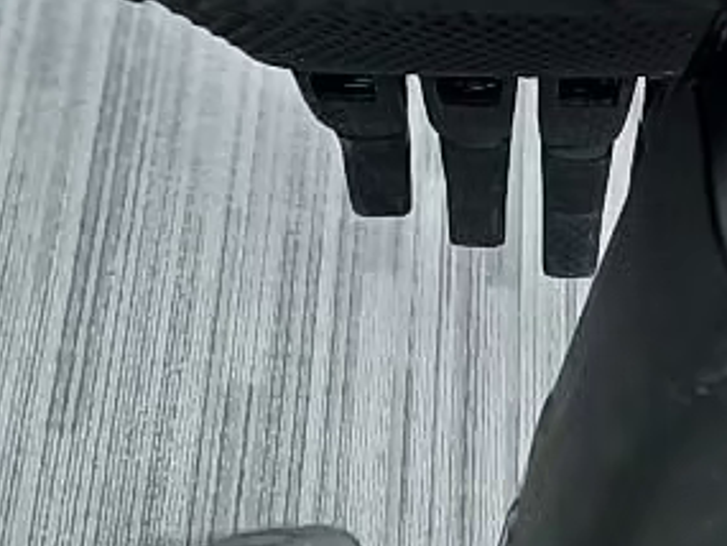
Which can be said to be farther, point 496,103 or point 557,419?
point 496,103

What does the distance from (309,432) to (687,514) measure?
59.5 centimetres

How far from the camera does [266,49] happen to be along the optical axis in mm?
89

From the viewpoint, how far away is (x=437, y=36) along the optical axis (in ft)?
0.26

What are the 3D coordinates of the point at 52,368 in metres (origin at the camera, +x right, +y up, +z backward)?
(-0.215, -0.067, -0.633)

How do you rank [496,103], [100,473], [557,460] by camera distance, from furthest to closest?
[100,473] → [496,103] → [557,460]

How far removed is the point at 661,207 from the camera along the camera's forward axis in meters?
0.06

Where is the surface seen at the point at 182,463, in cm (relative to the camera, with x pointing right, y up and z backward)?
(-12.7, -13.9, -63.1)

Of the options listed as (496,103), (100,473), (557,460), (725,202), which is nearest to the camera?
(725,202)

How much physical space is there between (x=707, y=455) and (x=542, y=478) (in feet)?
0.08

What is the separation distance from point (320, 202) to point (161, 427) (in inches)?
8.34

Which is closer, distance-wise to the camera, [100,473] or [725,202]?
[725,202]

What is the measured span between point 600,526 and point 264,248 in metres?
0.61

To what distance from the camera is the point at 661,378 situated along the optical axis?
0.210ft

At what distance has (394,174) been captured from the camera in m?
0.16

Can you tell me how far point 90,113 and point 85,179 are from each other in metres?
0.06

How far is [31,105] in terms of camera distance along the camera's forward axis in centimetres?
67.1

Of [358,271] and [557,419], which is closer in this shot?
[557,419]

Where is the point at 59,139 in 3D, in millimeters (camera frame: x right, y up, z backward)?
(-227, 106, -668)

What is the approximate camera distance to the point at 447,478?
0.66 metres

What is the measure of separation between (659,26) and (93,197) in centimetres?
63.8

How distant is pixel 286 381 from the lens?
0.66 m

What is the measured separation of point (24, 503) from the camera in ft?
2.01
